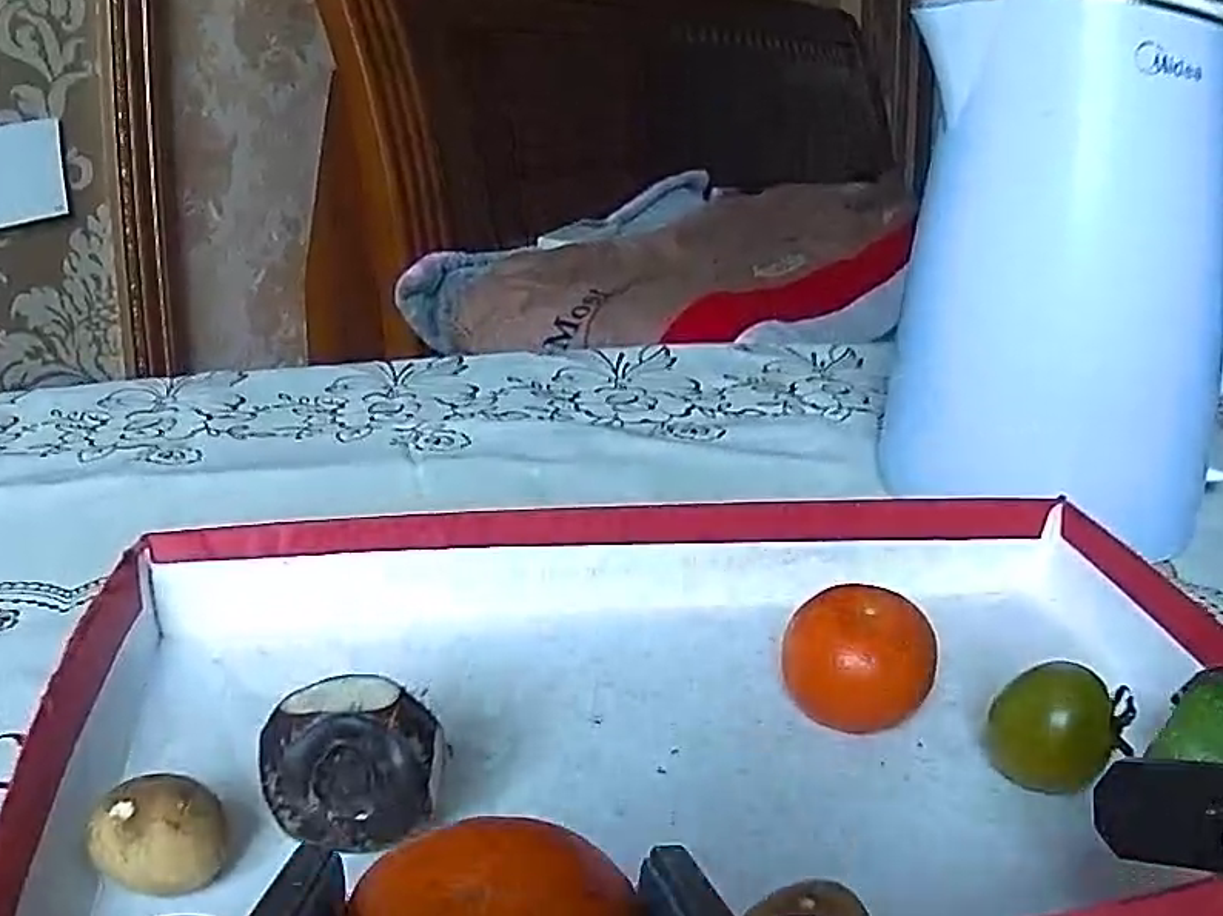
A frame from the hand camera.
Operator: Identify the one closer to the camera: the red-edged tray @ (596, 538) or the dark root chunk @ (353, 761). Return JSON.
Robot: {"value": "dark root chunk"}
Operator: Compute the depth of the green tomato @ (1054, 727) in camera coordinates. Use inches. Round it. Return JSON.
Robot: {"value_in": 10}
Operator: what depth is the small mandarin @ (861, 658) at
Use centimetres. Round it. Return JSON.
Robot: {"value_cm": 29}
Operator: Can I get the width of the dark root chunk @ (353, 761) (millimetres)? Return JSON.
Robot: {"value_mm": 41}
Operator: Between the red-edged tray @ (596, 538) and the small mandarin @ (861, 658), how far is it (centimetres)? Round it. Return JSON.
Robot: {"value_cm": 10}
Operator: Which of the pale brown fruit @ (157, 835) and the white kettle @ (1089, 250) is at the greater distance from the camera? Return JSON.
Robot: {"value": "white kettle"}
